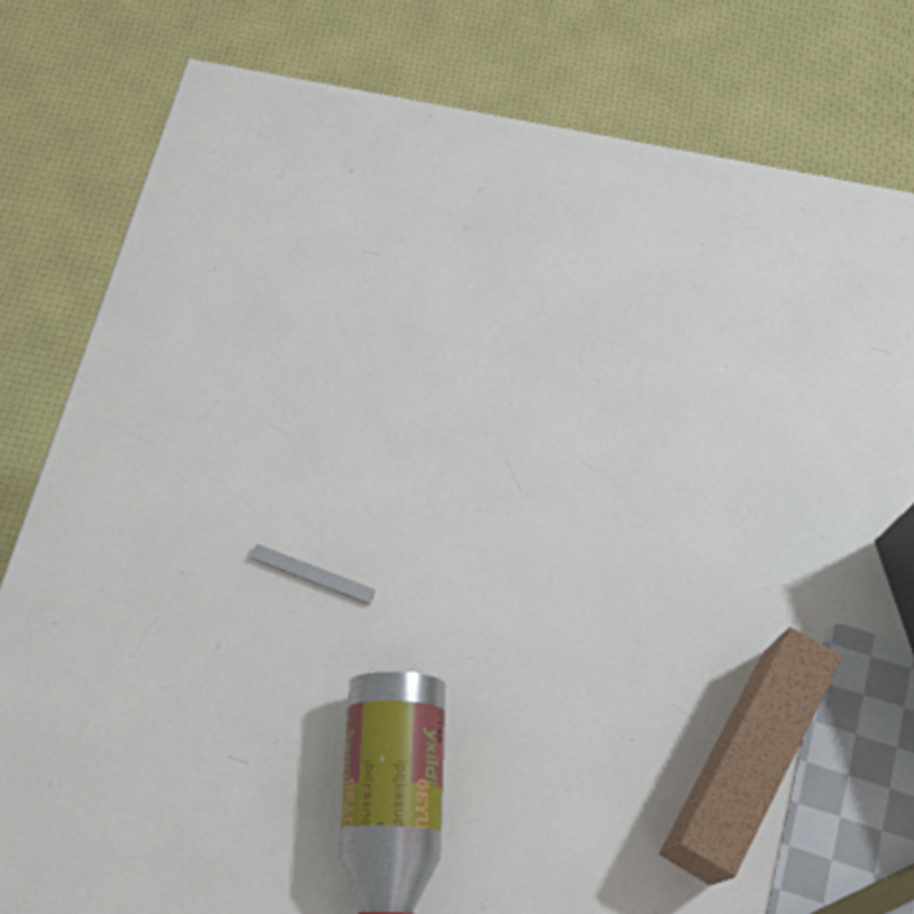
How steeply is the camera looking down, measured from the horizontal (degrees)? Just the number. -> 67
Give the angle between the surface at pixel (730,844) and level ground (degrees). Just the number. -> 0
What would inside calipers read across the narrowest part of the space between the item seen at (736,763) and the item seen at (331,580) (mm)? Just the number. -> 207
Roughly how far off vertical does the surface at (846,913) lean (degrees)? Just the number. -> 90
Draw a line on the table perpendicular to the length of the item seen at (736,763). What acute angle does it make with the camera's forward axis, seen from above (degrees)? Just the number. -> 59
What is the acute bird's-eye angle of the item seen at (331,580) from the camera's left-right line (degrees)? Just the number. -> 21
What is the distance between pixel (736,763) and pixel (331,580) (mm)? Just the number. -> 246
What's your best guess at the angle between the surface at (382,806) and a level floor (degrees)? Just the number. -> 10
